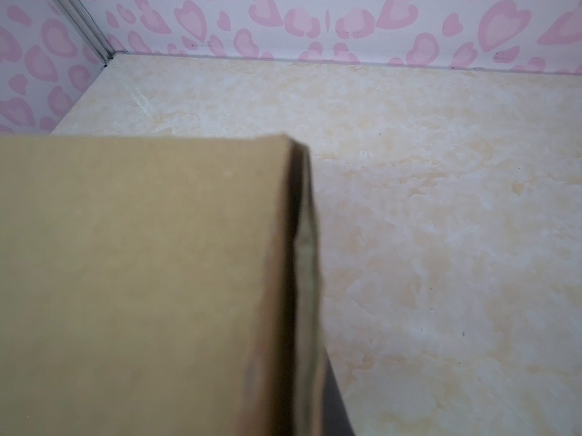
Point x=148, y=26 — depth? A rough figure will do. Around 61 cm
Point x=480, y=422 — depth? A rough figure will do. Around 24 cm
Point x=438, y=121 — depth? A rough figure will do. Around 41 cm
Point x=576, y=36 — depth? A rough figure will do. Around 39 cm
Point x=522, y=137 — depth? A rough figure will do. Around 37 cm
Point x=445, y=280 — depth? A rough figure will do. Around 30 cm
